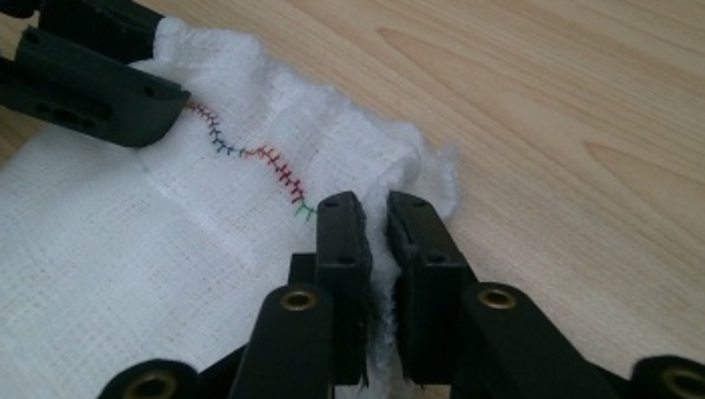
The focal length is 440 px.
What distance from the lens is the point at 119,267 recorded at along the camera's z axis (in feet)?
0.29

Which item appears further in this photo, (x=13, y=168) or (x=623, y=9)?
(x=623, y=9)

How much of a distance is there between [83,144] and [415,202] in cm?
8.6

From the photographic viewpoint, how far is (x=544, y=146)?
0.13 m

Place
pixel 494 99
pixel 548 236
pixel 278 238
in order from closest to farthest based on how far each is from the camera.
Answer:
pixel 278 238, pixel 548 236, pixel 494 99

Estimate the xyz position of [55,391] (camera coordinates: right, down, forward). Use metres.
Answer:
(-0.056, 0.036, 0.079)

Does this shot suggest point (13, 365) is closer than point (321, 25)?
Yes

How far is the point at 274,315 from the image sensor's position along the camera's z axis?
6.1 centimetres

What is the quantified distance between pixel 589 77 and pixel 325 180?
0.10 m

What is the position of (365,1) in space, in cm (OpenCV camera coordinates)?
(0.5, -7.3, 16.0)

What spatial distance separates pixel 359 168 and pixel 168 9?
0.12m

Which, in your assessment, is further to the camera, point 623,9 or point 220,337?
point 623,9

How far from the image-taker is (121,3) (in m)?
0.12

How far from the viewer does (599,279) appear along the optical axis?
0.11 meters

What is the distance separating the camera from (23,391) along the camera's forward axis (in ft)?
0.26

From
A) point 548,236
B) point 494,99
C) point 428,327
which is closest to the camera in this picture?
point 428,327

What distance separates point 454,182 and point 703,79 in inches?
3.51

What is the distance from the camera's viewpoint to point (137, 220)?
9.4 cm

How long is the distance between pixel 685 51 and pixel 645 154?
4.4cm

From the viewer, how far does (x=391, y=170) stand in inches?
3.86

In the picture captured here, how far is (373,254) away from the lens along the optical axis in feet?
0.28

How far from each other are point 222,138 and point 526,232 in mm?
82

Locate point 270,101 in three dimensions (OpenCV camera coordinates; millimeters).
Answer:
(-21, -25, 113)
